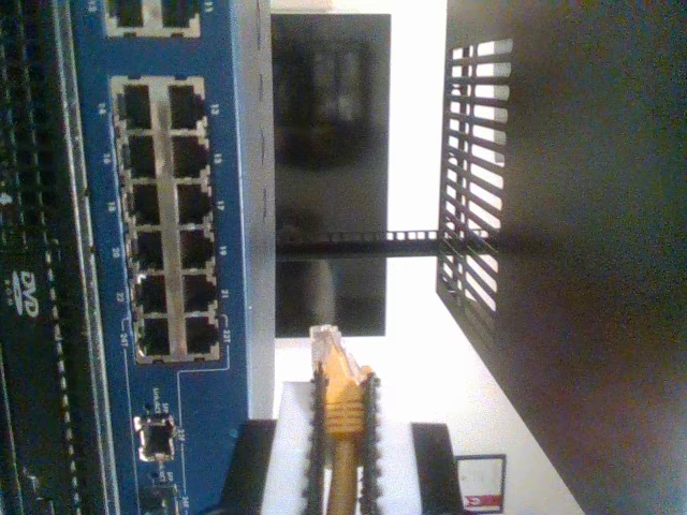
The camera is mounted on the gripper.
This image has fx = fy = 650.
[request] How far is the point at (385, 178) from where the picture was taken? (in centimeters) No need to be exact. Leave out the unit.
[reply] 205
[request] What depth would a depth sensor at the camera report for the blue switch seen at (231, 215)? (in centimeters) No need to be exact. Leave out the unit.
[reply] 20
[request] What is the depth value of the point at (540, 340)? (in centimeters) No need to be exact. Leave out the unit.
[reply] 36
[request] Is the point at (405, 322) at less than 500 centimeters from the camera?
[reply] Yes.
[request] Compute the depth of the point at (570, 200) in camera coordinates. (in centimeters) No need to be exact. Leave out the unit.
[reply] 32
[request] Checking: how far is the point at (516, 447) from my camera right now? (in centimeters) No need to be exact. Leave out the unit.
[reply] 291
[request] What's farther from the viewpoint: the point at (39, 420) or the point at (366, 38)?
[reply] point at (366, 38)
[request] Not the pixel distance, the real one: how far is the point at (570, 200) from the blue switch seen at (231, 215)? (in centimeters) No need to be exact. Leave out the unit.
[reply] 19
